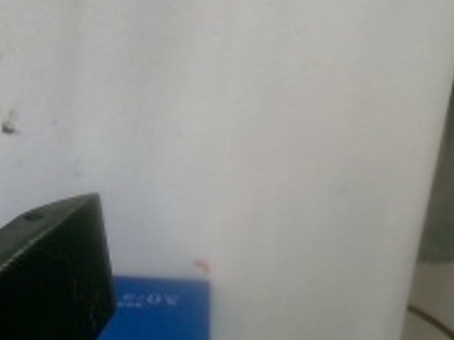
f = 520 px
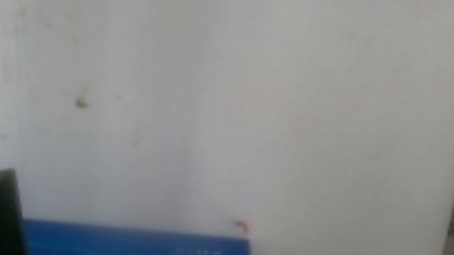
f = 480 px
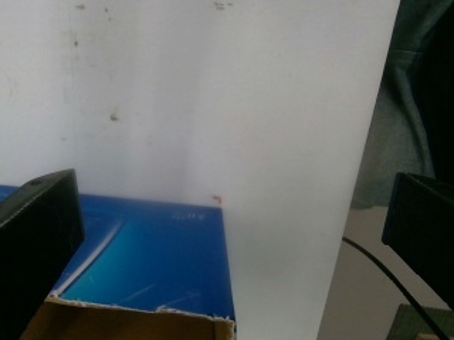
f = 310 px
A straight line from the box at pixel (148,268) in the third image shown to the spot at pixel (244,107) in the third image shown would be 6.9 in long.
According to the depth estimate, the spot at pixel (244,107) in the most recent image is 12.0 in from the camera.
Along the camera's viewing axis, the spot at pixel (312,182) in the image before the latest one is 12.8 in out.
